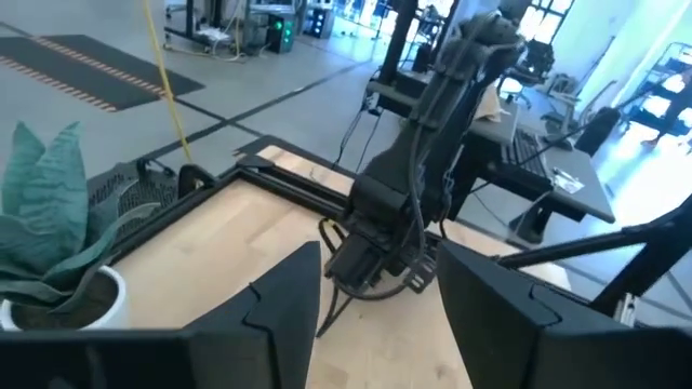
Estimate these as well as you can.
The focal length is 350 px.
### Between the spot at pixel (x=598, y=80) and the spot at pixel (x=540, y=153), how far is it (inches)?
155.9in or so.

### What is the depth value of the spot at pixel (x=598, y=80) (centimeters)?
Estimated at 405.1cm.

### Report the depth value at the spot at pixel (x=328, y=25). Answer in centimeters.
It's roughly 556.2cm from the lens.

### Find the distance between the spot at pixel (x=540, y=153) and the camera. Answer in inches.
Around 43.0in.

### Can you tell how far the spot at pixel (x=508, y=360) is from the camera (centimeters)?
The camera is 6.8cm from the spot at pixel (x=508, y=360).

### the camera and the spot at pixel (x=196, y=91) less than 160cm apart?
no

